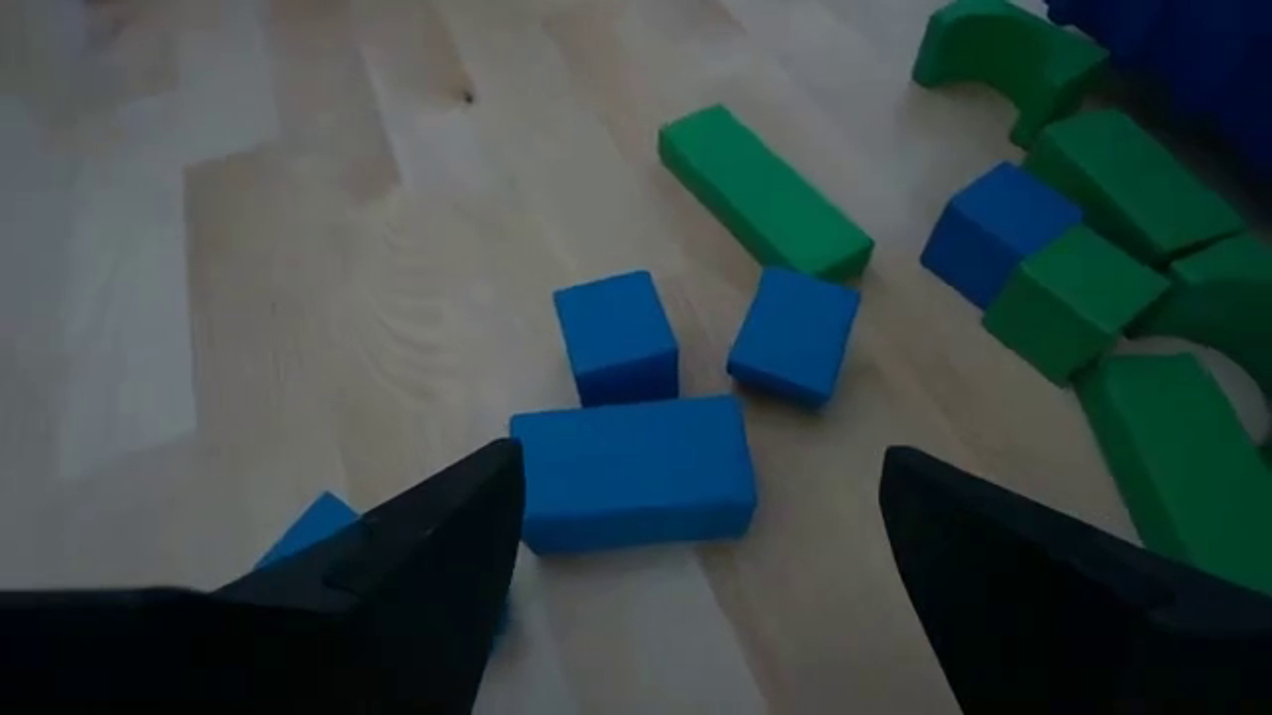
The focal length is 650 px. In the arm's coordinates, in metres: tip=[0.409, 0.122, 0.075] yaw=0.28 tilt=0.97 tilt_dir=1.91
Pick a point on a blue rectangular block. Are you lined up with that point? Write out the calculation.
Blue rectangular block: at (633, 473)
Spot straight below the gripper: (706, 587)
Offset right in the picture: about -0.017 m
Offset up in the picture: about 0.020 m
Picture right, in the arm's axes = (cos(yaw), sin(yaw)) = (cos(0.28), sin(0.28)) = (0.961, 0.276)
Picture up, in the arm's axes = (-sin(yaw), cos(yaw)) = (-0.276, 0.961)
Move = offset right * picture right + offset up * picture up = -0.017 * (0.961, 0.276) + 0.020 * (-0.276, 0.961) = (-0.022, 0.015) m
Goal = tip + move = (0.409, 0.122) + (-0.022, 0.015) = (0.387, 0.137) m
Length of the move = sqrt((-0.022)^2 + 0.015^2) = 0.027 m
Lined up (within 0.02 m)? 0.027 >= 0.02, so no
